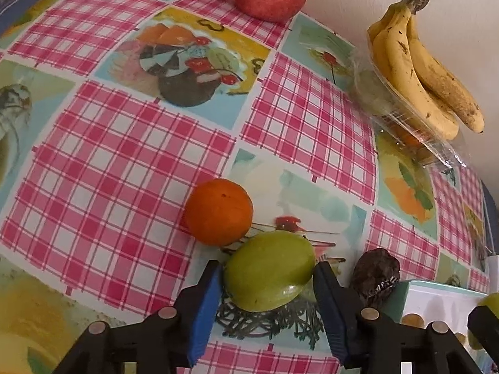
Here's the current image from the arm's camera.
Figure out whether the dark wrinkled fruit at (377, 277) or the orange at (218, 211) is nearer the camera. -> The orange
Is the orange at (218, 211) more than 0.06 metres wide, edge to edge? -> No
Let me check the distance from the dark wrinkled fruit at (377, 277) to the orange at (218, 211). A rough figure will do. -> ~4 inches
